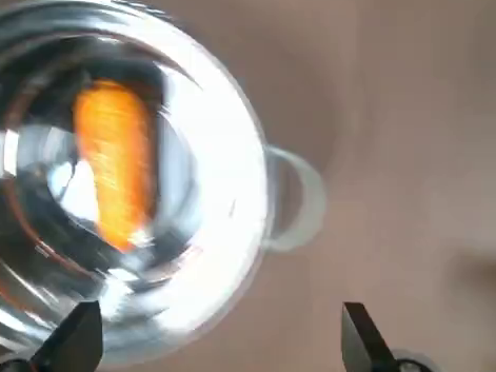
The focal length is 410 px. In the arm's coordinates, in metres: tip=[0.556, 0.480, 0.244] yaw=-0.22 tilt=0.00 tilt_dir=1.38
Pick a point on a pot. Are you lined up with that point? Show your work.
Pot: at (224, 182)
Spot straight below the gripper: (236, 212)
Error right in the image ≈ -0.011 m
Error up in the image ≈ 0.016 m
Image right, in the arm's axes = (cos(yaw), sin(yaw)) = (cos(-0.22), sin(-0.22)) = (0.976, -0.218)
Image up, in the arm's axes = (-sin(yaw), cos(yaw)) = (0.218, 0.976)
Move = error right × image right + error up × image up = -0.011 × (0.976, -0.218) + 0.016 × (0.218, 0.976) = (-0.007, 0.018) m
Goal = tip + move = (0.556, 0.480) + (-0.007, 0.018) = (0.549, 0.498) m
Length of the move = √((-0.007)² + 0.018²) = 0.019 m
Lined up (within 0.02 m)? 0.019 < 0.02, so yes
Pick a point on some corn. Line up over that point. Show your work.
Corn: at (115, 162)
Spot straight below the gripper: (236, 212)
Error right in the image ≈ -0.096 m
Error up in the image ≈ 0.036 m
Image right, in the arm's axes = (cos(yaw), sin(yaw)) = (cos(-0.22), sin(-0.22)) = (0.976, -0.218)
Image up, in the arm's axes = (-sin(yaw), cos(yaw)) = (0.218, 0.976)
Move = error right × image right + error up × image up = -0.096 × (0.976, -0.218) + 0.036 × (0.218, 0.976) = (-0.086, 0.056) m
Goal = tip + move = (0.556, 0.480) + (-0.086, 0.056) = (0.470, 0.536) m
Length of the move = √((-0.086)² + 0.056²) = 0.103 m
Lined up to begin with (within 0.02 m)? 0.103 ≥ 0.02, so no
